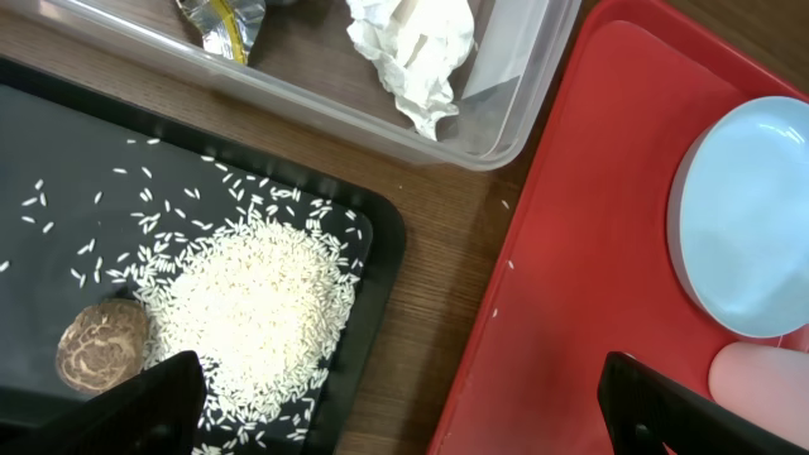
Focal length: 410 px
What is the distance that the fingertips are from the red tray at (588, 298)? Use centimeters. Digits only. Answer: 24.2
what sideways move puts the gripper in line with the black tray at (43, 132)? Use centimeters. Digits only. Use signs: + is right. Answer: -18.4
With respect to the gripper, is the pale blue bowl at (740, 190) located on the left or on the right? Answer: right
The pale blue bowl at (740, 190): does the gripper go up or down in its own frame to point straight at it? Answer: down
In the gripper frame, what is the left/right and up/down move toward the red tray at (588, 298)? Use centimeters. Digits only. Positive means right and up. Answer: 13.3, -10.4
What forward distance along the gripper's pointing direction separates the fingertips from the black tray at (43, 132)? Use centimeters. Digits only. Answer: 13.6
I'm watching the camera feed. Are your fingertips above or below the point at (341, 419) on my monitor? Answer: above
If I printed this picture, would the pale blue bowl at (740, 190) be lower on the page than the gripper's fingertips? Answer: no
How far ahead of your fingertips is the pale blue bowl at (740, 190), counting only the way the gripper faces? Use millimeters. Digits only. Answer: 235
